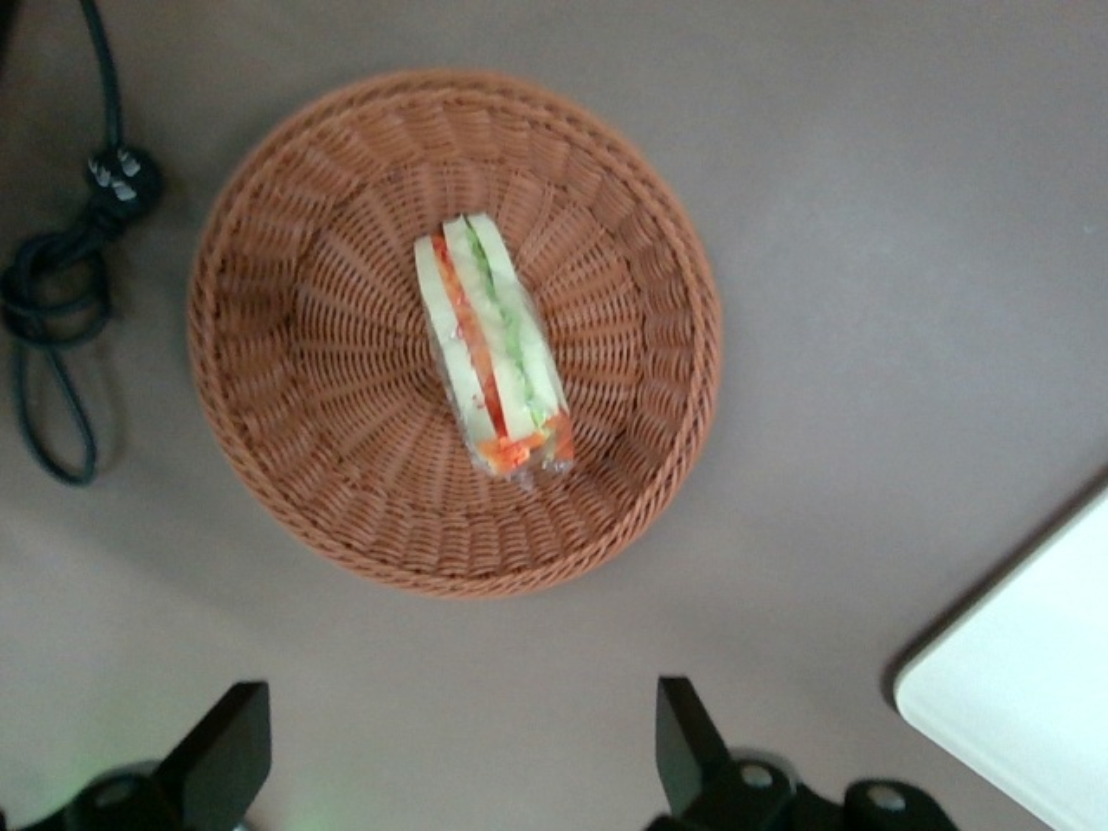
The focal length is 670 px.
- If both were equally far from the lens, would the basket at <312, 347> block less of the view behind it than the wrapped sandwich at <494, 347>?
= no
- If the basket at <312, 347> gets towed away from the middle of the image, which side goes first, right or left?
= left
